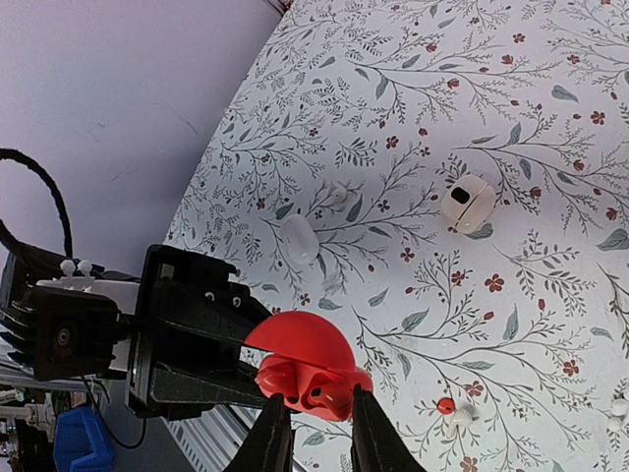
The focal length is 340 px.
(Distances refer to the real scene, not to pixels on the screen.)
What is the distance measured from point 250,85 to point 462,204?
0.490m

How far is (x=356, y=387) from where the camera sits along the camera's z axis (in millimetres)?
104

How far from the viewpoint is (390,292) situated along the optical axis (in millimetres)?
328

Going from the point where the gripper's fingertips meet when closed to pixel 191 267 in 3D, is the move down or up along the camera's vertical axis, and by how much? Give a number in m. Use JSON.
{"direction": "up", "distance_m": 0.033}

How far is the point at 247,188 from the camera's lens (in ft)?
1.671

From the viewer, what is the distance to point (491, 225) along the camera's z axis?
0.931 feet

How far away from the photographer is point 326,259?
38.6cm

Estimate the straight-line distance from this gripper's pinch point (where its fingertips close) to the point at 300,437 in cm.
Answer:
30.4

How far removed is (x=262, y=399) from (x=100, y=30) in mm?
658

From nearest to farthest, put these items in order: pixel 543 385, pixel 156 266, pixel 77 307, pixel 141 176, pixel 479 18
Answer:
pixel 77 307 < pixel 156 266 < pixel 543 385 < pixel 479 18 < pixel 141 176

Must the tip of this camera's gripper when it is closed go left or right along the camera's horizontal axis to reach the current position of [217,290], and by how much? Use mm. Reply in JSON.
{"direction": "left", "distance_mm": 55}

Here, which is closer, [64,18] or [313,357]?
[313,357]

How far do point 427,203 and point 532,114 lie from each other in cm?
15.0

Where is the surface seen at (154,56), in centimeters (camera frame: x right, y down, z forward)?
(-31.6, -34.8, 54.4)

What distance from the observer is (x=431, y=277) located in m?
0.306

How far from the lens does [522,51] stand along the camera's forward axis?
0.977 ft

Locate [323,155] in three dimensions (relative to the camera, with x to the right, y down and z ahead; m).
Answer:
(0.011, -0.103, 0.434)

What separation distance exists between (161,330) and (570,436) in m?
0.316

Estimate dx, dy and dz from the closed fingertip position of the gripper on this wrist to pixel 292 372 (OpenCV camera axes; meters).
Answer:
(-0.010, -0.001, 0.025)

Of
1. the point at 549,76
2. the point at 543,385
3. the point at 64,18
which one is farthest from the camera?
the point at 64,18

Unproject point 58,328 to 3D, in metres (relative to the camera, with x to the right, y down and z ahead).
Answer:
(-0.098, 0.036, 0.098)

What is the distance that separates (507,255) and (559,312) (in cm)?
7.1

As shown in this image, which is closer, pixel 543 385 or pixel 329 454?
pixel 543 385

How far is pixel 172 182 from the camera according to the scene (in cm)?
67.6

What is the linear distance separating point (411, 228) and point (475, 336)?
0.126 metres

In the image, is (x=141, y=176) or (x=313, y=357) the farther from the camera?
(x=141, y=176)

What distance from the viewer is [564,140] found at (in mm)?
255
